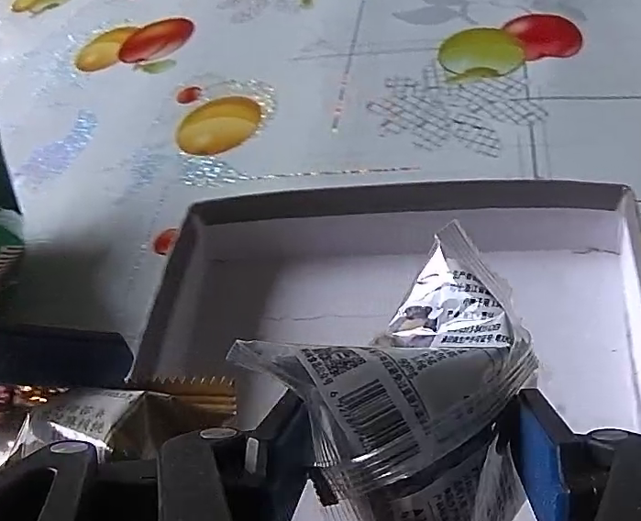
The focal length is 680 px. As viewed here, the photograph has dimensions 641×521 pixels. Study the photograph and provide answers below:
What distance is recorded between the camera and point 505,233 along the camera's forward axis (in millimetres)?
288

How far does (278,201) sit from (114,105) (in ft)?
0.688

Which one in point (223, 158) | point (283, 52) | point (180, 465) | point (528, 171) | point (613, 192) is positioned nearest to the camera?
point (180, 465)

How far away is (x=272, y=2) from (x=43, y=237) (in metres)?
0.245

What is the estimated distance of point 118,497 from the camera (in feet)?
0.292

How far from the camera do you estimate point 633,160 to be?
0.315 meters

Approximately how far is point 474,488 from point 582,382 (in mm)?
138

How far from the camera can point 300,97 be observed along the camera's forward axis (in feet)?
1.330

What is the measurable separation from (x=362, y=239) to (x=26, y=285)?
0.631ft

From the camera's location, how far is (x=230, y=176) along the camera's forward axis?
0.373 meters

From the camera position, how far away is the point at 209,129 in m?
0.404

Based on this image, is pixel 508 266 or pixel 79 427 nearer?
pixel 79 427

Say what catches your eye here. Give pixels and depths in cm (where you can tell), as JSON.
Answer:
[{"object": "clear barcoded seed packet", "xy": [422, 409]}, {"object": "white box", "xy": [597, 315], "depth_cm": 26.5}]

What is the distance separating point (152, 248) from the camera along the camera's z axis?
0.352 metres

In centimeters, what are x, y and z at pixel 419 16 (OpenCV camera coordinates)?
(6.4, -16.5, 43.8)

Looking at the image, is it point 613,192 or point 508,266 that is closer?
point 613,192

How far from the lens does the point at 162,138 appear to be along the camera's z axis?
16.18 inches

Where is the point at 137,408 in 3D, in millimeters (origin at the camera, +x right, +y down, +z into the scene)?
(-49, 39, 173)
